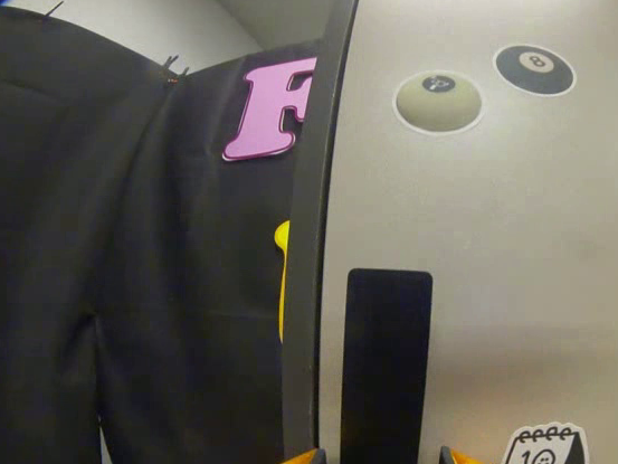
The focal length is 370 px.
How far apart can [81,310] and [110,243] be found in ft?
0.706

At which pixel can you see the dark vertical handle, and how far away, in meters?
(386, 406), 0.135 meters

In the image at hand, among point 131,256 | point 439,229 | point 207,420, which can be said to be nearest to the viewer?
point 439,229

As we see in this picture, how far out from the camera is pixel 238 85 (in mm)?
896

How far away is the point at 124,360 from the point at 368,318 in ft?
2.857

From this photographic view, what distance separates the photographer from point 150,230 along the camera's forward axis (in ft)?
2.747

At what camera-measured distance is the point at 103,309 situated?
86.1cm

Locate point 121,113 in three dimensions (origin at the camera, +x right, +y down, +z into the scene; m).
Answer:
(-0.604, -0.455, 0.991)

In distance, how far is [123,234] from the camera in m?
0.893

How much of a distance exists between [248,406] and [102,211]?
27.67 inches

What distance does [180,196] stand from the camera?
854mm

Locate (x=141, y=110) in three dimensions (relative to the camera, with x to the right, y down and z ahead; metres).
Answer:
(-0.555, -0.473, 1.041)

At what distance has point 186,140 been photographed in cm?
91.0

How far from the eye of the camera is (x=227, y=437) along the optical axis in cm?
64.5

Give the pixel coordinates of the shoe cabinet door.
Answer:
(617, 315)

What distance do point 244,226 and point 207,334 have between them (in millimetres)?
266

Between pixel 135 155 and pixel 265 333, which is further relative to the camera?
pixel 135 155

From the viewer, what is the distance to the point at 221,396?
2.215 feet

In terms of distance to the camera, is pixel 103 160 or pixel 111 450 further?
pixel 103 160
